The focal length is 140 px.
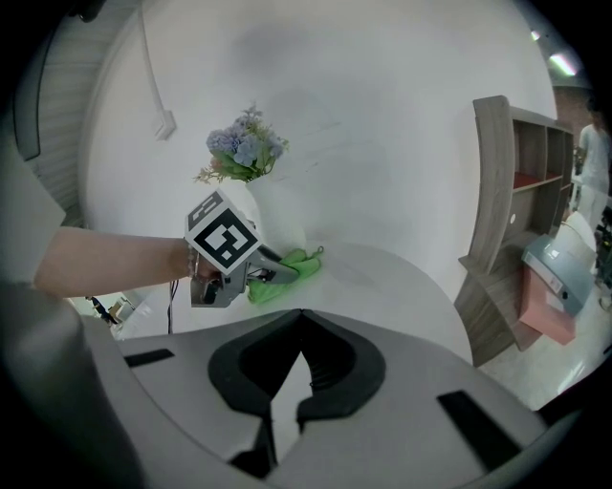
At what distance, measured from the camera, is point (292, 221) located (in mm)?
326

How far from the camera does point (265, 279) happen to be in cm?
21.2

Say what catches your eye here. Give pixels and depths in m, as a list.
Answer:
- cloth (296, 262): 0.272 m

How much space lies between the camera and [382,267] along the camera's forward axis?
228mm

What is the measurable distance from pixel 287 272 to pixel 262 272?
0.157ft

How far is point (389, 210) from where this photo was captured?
40.4 cm

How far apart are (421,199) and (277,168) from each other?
0.45 meters

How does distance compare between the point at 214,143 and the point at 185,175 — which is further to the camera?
the point at 185,175

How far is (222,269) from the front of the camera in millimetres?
150

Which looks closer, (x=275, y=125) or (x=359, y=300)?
(x=359, y=300)

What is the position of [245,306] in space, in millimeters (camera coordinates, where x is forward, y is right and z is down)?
(272, -120, 138)

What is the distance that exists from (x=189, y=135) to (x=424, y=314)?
0.74 metres

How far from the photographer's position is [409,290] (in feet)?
0.56

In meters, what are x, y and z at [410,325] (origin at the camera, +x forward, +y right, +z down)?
(0.135, 0.129, 0.103)

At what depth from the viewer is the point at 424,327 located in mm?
126

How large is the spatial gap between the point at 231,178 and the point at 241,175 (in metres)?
0.03

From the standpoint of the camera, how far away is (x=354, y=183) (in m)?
0.39
